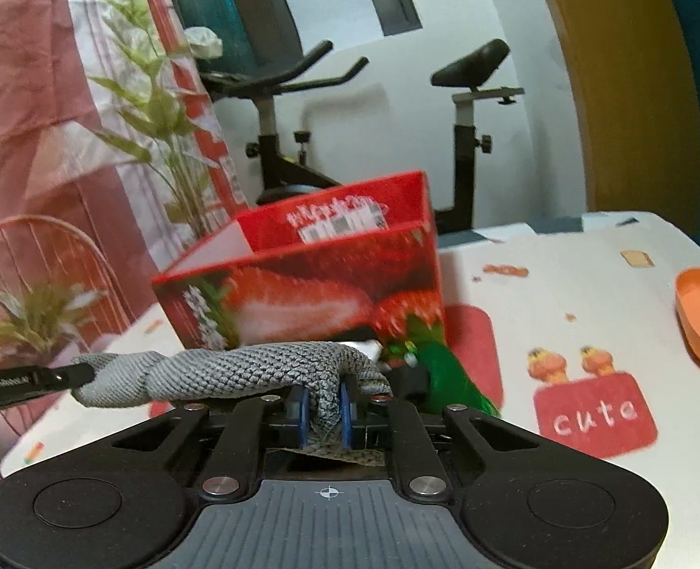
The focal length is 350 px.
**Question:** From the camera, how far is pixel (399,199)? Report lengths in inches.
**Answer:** Estimated at 18.9 in.

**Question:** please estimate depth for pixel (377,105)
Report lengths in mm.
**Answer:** The depth is 1135 mm.

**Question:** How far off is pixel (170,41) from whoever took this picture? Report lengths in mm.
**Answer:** I'd estimate 705 mm.

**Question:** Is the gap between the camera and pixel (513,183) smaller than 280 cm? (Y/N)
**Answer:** Y

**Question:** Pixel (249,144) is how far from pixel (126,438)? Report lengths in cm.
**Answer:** That's roughly 111.1 cm.

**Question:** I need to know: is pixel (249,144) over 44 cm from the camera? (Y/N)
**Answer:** Y

